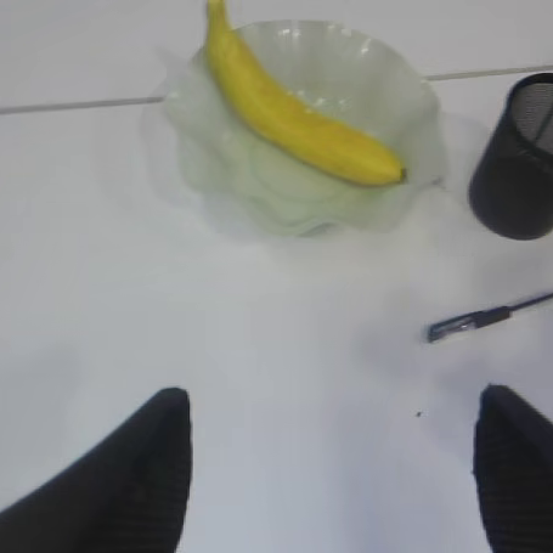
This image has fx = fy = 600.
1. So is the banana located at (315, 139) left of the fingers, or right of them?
left
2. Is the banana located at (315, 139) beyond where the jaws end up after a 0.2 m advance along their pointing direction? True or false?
true
